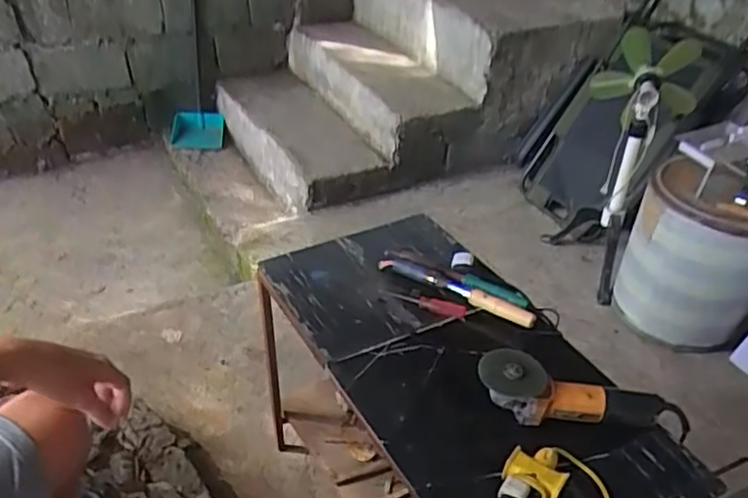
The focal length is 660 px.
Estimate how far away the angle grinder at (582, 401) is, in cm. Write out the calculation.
Edges: (476, 366), (652, 424)
True size across the view ~ 28.4 cm
Size in pixels = sqrt((652 - 476)**2 + (424 - 366)**2) = 185 px
Distance = focal length * true size / size in pixels = 660 * 28.4 / 185 = 101.3 cm
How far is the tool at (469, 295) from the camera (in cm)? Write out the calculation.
Edges: (382, 259), (535, 321)
True size across the view ~ 31.2 cm
Size in pixels = sqrt((535 - 382)**2 + (321 - 259)**2) = 165 px
Distance = focal length * true size / size in pixels = 660 * 31.2 / 165 = 124.8 cm
